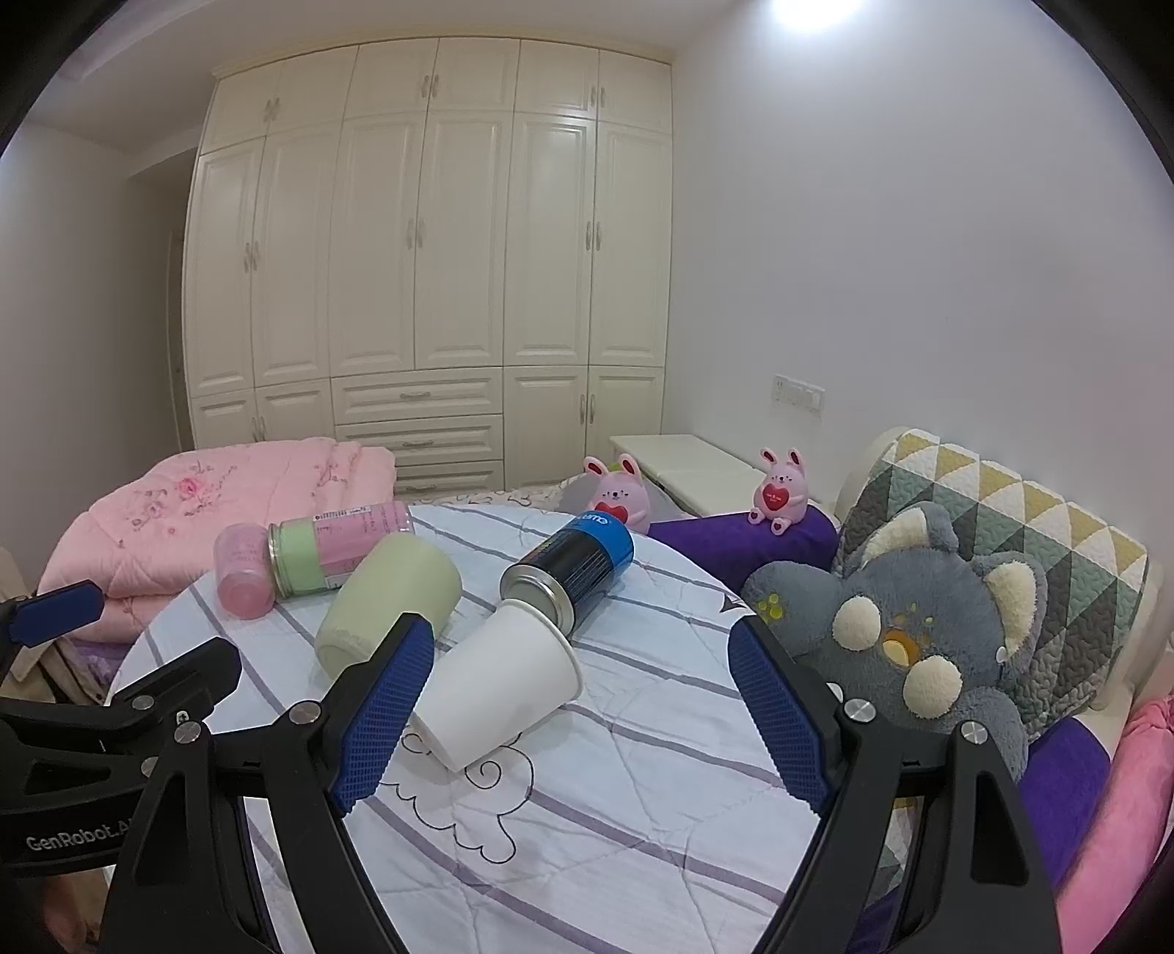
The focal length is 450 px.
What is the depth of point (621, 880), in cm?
15.5
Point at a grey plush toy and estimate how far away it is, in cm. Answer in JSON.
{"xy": [927, 634], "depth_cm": 50.6}
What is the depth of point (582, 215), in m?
1.77
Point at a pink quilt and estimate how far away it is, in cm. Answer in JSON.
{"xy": [210, 488], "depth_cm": 94.5}
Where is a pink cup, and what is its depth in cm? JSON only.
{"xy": [246, 591], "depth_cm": 29.9}
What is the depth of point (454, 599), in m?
0.32
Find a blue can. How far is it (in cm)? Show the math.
Location: (569, 571)
Endpoints: (542, 543), (603, 595)
Size in pixels = sqrt((603 - 542)^2 + (595 - 543)^2) = 80 px
Actual size ≈ 6.1 cm
Depth = focal length * actual size / size in pixels = 450 * 6.1 / 80 = 34.3 cm
